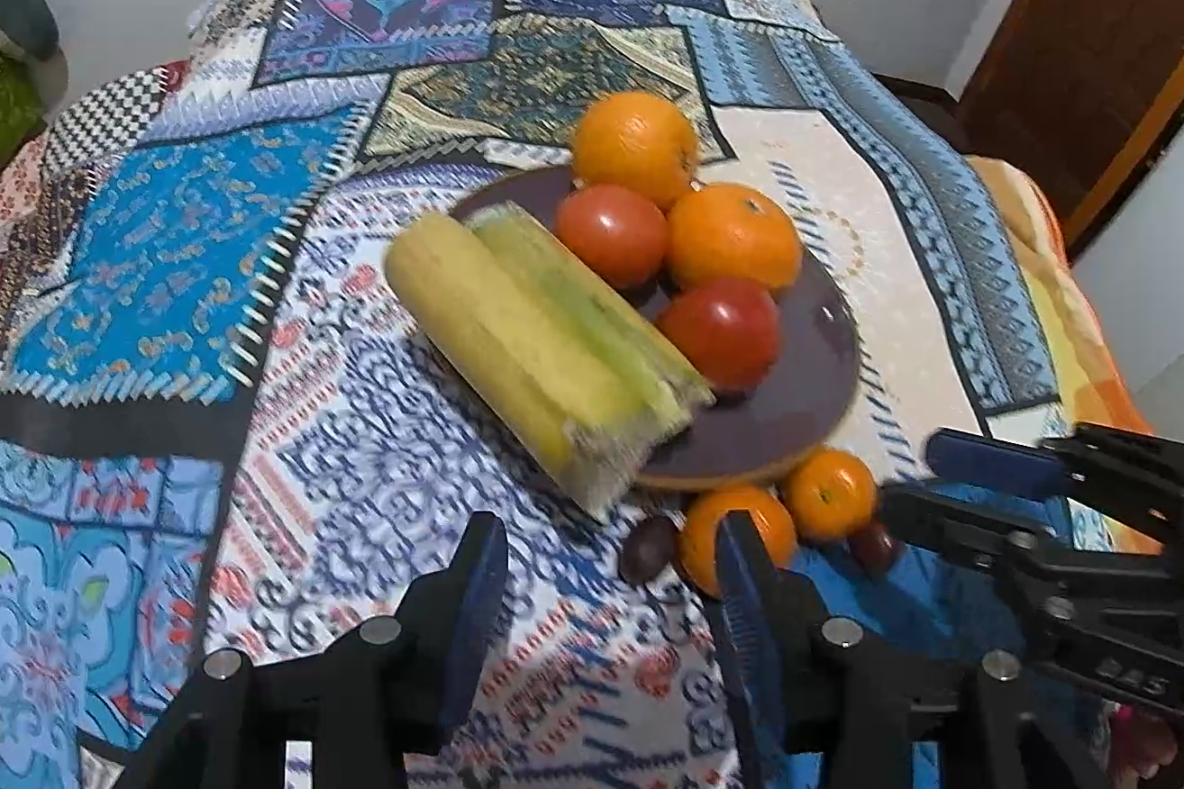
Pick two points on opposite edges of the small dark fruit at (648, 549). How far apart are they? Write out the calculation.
Actual span ~ 2.5 cm
Edges: (621, 577), (675, 523)
Span in pixels = sqrt((675 - 621)**2 + (577 - 523)**2) = 76 px
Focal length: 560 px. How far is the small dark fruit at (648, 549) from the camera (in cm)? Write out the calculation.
Depth = focal length * actual span / span in pixels = 560 * 2.5 / 76 = 18.4 cm
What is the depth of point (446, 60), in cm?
35.4
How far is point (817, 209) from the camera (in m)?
0.299
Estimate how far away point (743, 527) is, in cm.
10.8
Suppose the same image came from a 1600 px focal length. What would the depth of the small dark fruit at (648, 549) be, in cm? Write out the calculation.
Depth = focal length * actual span / span in pixels = 1600 * 2.5 / 76 = 52.6 cm
